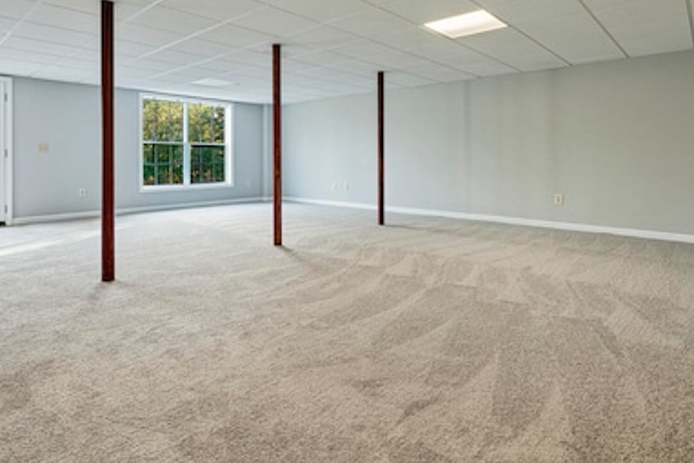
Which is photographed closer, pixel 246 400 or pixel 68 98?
pixel 246 400

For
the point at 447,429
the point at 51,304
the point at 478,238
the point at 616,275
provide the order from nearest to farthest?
the point at 447,429 → the point at 51,304 → the point at 616,275 → the point at 478,238

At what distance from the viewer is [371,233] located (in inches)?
261

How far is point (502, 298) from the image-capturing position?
3.64m

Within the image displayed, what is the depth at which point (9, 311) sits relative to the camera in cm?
330

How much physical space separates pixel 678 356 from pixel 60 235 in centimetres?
699

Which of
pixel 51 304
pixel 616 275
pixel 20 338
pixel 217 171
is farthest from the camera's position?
pixel 217 171

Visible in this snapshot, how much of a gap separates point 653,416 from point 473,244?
3886 millimetres

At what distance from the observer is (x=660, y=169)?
6.03 meters

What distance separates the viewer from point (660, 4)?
3940 mm

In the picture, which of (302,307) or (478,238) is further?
(478,238)

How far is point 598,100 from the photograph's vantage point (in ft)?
21.0

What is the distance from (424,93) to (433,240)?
3.51m

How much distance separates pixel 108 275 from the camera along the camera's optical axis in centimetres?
412

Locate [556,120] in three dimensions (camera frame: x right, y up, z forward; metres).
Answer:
(3.13, 1.68, 6.83)

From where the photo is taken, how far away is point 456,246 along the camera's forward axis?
18.8ft

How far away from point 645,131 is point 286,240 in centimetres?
495

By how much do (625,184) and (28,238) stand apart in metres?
8.07

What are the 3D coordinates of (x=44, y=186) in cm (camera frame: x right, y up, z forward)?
(-516, 81, 784)

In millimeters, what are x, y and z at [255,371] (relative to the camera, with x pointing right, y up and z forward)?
(-459, -682, 2411)

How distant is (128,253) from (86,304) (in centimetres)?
189

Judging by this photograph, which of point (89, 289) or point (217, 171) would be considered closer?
point (89, 289)

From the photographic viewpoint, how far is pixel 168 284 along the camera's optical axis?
4007mm
